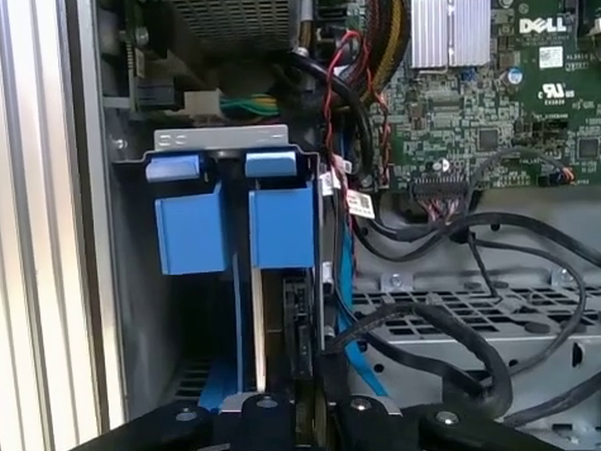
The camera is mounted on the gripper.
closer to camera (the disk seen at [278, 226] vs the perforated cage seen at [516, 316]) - the disk
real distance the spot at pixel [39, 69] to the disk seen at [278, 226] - 24.6 centimeters
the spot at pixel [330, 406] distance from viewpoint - 11.1 centimeters
